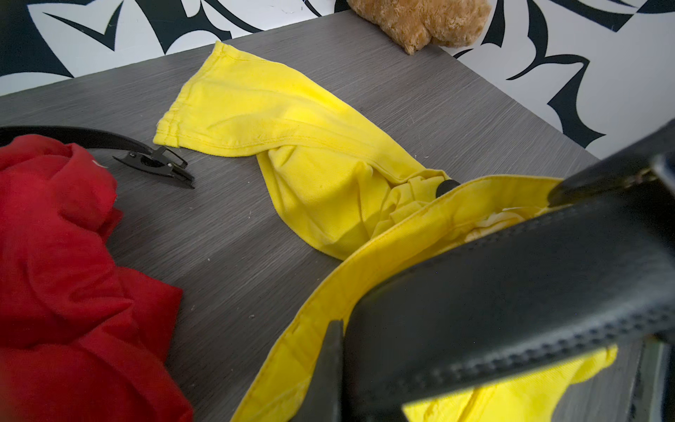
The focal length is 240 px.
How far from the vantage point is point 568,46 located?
1.417 ft

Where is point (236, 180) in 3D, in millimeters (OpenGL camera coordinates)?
(-130, 26, -287)

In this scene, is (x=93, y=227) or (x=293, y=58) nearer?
(x=93, y=227)

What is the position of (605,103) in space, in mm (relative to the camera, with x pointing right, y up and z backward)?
(484, 172, -434)

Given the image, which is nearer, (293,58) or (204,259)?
(204,259)

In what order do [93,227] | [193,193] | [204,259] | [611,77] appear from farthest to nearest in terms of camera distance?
[611,77] > [193,193] > [204,259] > [93,227]

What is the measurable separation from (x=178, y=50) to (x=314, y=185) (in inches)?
15.16

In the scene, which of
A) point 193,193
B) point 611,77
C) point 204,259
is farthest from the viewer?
point 611,77

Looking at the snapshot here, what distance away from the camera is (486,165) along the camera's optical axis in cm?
37.0

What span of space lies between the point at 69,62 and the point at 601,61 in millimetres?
842

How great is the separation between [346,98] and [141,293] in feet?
1.163

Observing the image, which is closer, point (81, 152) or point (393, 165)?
point (81, 152)

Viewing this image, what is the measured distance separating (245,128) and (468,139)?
1.135ft

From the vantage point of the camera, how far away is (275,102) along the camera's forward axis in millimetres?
293

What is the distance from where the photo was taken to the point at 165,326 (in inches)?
7.44

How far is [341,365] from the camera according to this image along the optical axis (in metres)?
0.070

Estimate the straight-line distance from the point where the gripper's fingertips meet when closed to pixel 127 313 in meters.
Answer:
0.161

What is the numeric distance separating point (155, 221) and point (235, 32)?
0.384m

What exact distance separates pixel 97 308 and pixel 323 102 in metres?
0.276

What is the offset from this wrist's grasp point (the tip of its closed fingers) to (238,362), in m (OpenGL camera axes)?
(-0.090, -0.077, -0.106)

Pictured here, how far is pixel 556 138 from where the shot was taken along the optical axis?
43.8cm

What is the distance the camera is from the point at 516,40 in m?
0.477

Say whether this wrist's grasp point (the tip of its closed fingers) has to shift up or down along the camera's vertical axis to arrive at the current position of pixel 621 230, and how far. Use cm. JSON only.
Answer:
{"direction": "up", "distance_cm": 4.4}

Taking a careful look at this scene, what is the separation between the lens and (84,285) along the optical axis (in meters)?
0.149

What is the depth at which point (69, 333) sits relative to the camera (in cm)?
13.9

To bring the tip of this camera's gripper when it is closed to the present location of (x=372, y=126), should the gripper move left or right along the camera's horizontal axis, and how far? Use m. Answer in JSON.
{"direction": "right", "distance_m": 0.037}

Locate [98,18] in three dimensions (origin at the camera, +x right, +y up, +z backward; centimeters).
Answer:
(-34.2, 24.0, -32.6)
